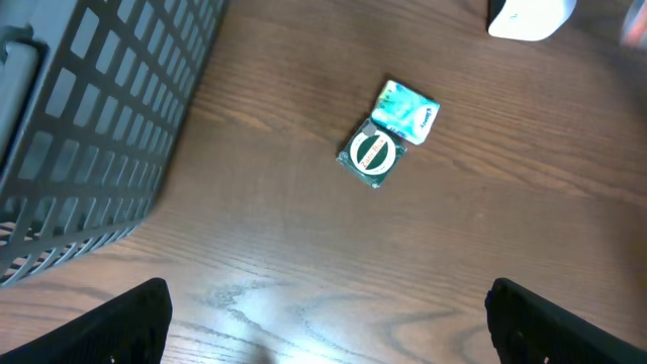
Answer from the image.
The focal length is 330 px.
I'd like to know the width of the dark green cardboard ointment box at pixel (374, 151). Measure in mm. No need to be exact. Return JSON. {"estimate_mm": 62}
How about the pale mint soft plastic packet at pixel (405, 111), does it exceed 40 mm across? Return JSON. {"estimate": true}
What's the distance between the dark green cardboard ointment box at pixel (374, 151) and the pale mint soft plastic packet at pixel (405, 111) (mm)? No need to be exact. Return JSON. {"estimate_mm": 62}
Let me know the depth of the pale mint soft plastic packet at pixel (405, 111). Measure in mm. No need to be exact. Return JSON. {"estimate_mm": 401}
How far from the camera would you say the dark green cardboard ointment box at pixel (374, 151) is (mm)? No need to be exact. Return JSON. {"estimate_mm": 400}
